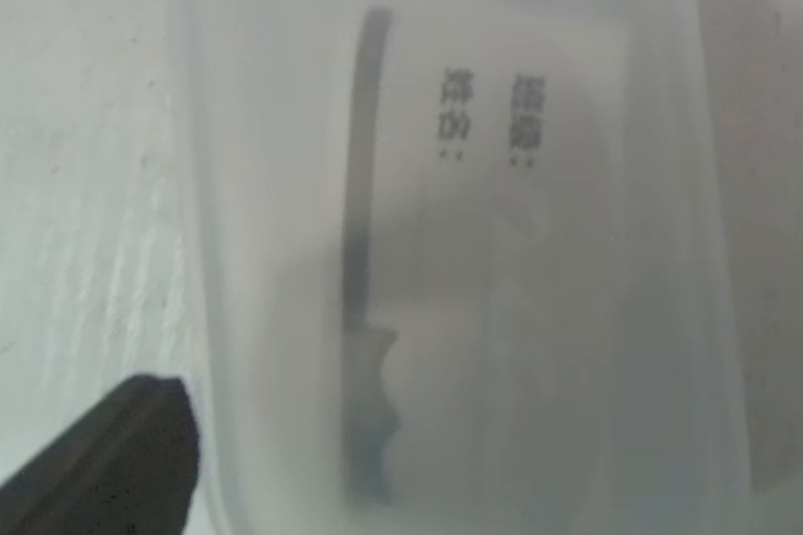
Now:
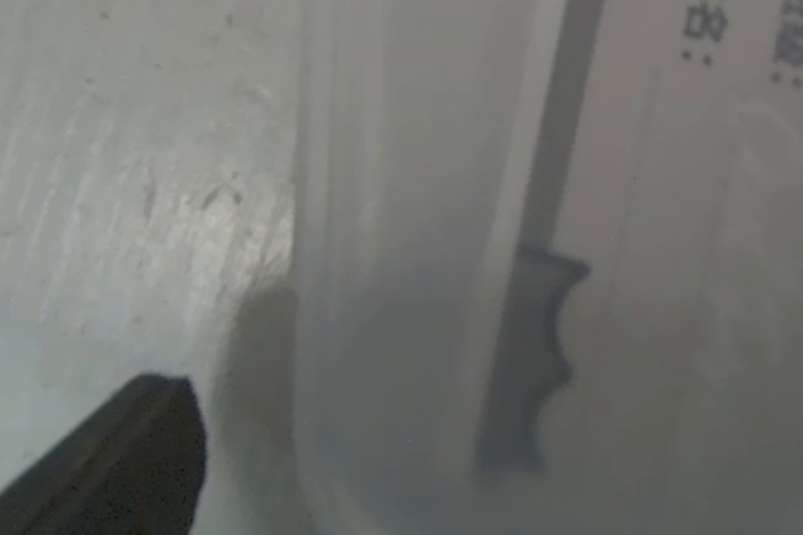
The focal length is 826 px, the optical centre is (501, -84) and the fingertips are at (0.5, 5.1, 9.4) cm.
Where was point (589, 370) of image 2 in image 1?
[411, 416]
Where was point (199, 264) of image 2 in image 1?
[145, 356]
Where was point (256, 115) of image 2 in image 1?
[170, 233]
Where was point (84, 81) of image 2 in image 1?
[47, 223]
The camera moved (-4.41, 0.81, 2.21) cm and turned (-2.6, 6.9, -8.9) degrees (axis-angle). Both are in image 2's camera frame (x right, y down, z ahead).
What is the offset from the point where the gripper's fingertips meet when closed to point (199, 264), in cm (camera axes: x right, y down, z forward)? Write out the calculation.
Match in image 1: (145, 356)
Lens distortion: small
With the camera's turn undone = (145, 356) rotated by (2.6, -6.9, 8.9) degrees = (-36, 266)
Parallax in x = -36 - 199 = -235 px
Pixels from centre = -36 - 501 = -537 px
Depth = (focal length · move right - pixels from centre · move ahead) / parallax = (826 · (-4.41) - (-537) · 2.21) / (-235) = (-3642.66 - (-1186.77)) / (-235) = -2455.89 / (-235) = 10.5 cm
Right of the camera ≈ -3.8 cm
Down from the camera ≈ 4.1 cm
From the fingertips = (right, down, depth) - fingertips = (-3.8, 4.1, 10.5) - (0.5, 5.1, 9.4) = (-4.3, -1.0, 1.1) cm
Between the fingers? maybe
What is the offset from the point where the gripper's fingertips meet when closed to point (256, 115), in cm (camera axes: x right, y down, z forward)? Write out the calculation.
Match in image 1: (170, 233)
Lens distortion: small
With the camera's turn undone = (170, 233) rotated by (2.6, -6.9, 8.9) degrees = (9, 144)
Parallax in x = 9 - 256 = -247 px
Pixels from centre = 9 - 501 = -492 px
Depth = (focal length · move right - pixels from centre · move ahead) / parallax = (826 · (-4.41) - (-492) · 2.21) / (-247) = (-3642.66 - (-1087.32)) / (-247) = -2555.34 / (-247) = 10.3 cm
Right of the camera ≈ -3.1 cm
Down from the camera ≈ 2.3 cm
From the fingertips = (right, down, depth) - fingertips = (-3.1, 2.3, 10.3) - (0.5, 5.1, 9.4) = (-3.6, -2.8, 0.9) cm
Between the fingers? no
